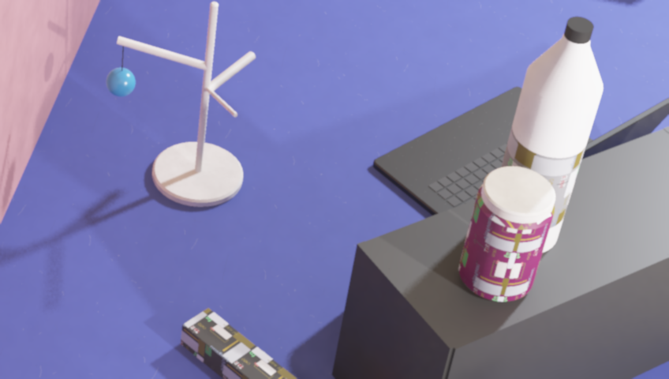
Distance, the bottle at x=557, y=115 to the ball at x=120, y=82? Give it in cm. A rough figure will do. Digits only. 67
Distance, the jar at x=507, y=234 to pixel x=128, y=144? Give it in cm. A rough figure will do. Digits only. 75
Distance, pixel x=631, y=352 to pixel x=241, y=169? Give it in cm. A rough figure will do. Digits only. 62
Distance, pixel x=203, y=187 to pixel x=397, y=272? Give it in cm. A rough figure will do. Digits only. 48
Distance, pixel x=658, y=65 to pixel x=326, y=148? Give it in cm. A rough figure will do. Digits only. 63
So which is further, the jar at x=507, y=234 or the ball at x=120, y=82? ball
In terms of distance to the camera, which is greater: pixel x=203, y=187 or the bottle at x=557, y=115? pixel x=203, y=187
From where this photo was taken, how far away is pixel x=326, y=148? Give it in cm. A rough figure will do. Digits only. 240
